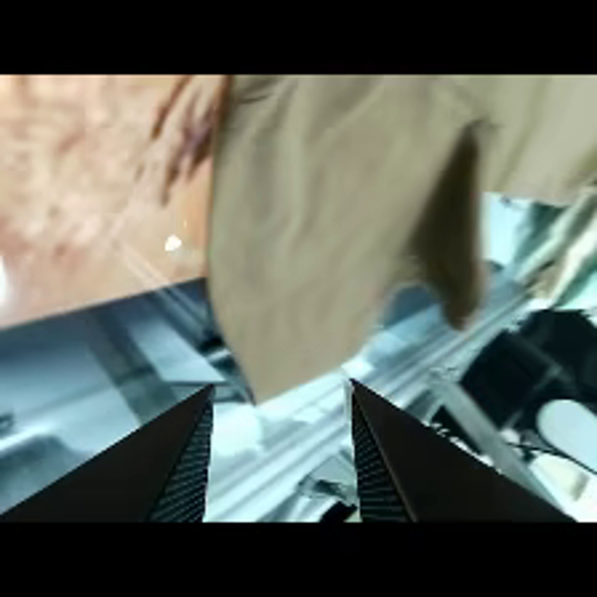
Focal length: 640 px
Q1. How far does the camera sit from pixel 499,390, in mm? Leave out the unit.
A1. 703

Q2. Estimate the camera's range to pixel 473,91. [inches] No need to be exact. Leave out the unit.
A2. 11

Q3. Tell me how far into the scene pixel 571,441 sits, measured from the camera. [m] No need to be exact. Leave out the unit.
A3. 0.68

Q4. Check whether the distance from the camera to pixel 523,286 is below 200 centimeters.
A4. yes

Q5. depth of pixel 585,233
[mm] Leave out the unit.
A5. 820

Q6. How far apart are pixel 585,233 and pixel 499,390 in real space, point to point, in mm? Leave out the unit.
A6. 266

